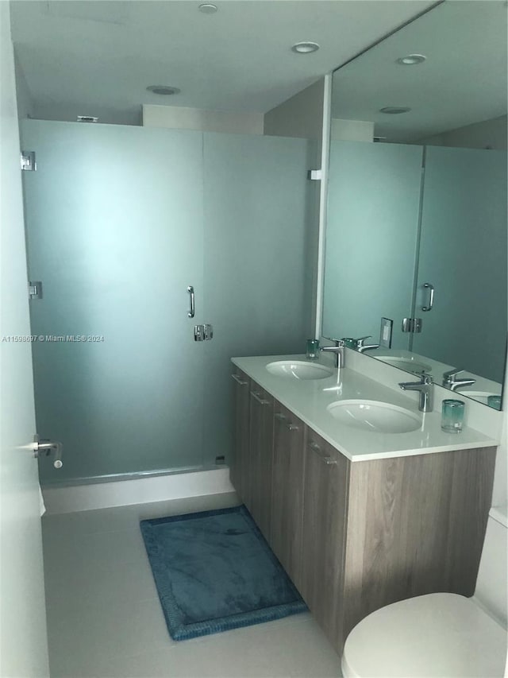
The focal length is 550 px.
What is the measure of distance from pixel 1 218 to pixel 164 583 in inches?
75.2

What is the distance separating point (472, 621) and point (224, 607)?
44.6 inches

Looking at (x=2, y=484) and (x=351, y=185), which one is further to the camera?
(x=351, y=185)

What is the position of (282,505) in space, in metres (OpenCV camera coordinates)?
(0.13, 0.72, 2.38)

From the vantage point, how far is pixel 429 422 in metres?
2.03

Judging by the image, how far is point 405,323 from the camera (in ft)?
7.88

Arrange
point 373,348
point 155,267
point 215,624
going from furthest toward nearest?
point 155,267
point 373,348
point 215,624

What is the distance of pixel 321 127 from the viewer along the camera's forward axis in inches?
119

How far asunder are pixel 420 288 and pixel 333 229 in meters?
0.87

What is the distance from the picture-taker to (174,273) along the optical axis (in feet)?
10.3

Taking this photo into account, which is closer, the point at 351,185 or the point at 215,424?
the point at 351,185

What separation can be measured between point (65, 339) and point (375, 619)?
2.18 m

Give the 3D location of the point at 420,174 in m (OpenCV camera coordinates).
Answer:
(0.69, -0.68, 2.27)

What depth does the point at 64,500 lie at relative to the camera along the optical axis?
10.1ft

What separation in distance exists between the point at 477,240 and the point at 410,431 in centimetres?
73

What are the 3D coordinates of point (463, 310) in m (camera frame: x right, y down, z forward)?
(0.76, -0.10, 2.01)

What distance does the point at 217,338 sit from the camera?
326cm

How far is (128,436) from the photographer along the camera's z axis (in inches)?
126

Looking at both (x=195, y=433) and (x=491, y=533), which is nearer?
(x=491, y=533)

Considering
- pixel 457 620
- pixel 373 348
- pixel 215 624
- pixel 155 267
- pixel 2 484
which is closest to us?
pixel 2 484

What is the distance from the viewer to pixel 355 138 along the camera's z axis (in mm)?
2770

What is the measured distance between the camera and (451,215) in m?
2.09

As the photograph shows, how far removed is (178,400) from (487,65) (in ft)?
7.46
